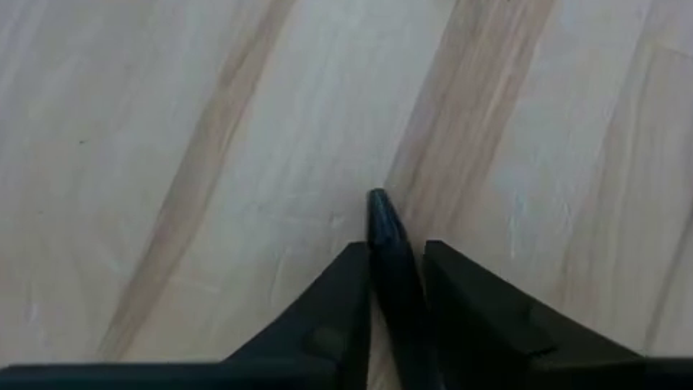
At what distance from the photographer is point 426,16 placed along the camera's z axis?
11.1 cm

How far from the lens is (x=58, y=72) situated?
109 mm

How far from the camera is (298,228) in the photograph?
108mm

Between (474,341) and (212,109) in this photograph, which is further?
(212,109)

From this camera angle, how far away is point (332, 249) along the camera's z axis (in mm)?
108

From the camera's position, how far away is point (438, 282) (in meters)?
0.091

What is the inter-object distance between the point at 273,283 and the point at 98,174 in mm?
48

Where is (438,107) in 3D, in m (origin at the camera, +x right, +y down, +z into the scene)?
(0.022, -0.021, 0.109)

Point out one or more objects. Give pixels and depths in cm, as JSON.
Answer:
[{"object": "thin black pen", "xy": [391, 289], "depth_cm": 9.9}]

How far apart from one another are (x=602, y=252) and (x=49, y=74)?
136mm

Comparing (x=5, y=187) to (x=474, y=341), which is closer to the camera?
(x=474, y=341)

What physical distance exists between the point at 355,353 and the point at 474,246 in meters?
0.047

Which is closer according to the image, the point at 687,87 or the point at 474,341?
the point at 474,341

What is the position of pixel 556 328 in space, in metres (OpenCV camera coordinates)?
(0.029, 0.018, 0.065)

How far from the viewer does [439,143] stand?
0.109 m

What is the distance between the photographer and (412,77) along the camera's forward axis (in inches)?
4.32

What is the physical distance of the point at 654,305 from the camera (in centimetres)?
10.8

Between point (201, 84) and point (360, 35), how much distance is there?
0.039 meters
